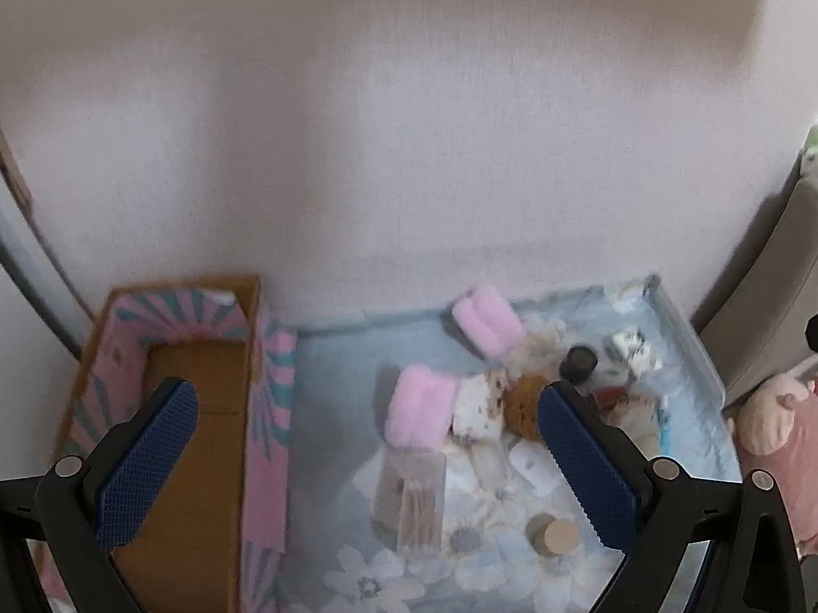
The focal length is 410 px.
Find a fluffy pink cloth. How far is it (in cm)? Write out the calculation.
Location: (484, 313)
Edge pixels: (468, 292), (510, 351)
Size in the image = √((510 − 468)² + (351 − 292)²) = 72 px
True size ≈ 7.8 cm
Depth = focal length × true size / size in the image = 410 × 7.8 / 72 = 44.4 cm
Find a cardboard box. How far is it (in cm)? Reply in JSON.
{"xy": [202, 563], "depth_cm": 26.8}
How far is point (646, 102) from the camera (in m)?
0.28
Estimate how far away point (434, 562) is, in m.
0.27
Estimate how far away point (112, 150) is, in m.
0.28
